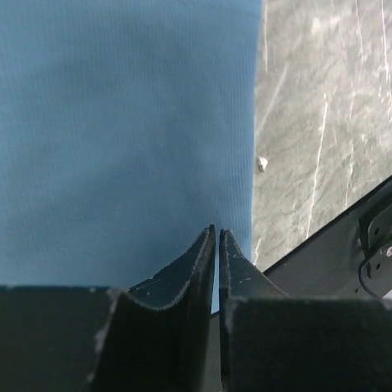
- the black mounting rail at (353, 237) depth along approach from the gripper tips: 6.0 cm
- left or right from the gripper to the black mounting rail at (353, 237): Right
